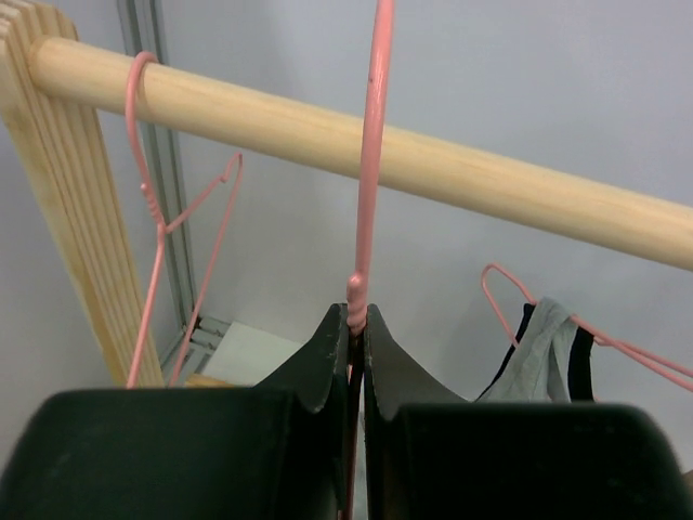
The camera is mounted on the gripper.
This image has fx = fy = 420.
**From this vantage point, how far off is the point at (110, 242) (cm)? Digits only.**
30.3

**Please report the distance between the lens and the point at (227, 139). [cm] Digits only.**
20.5

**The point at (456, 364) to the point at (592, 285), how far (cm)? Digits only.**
25.7

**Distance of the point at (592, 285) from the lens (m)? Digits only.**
0.525

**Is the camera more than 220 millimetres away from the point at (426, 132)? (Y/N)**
Y

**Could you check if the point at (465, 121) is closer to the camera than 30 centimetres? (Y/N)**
N

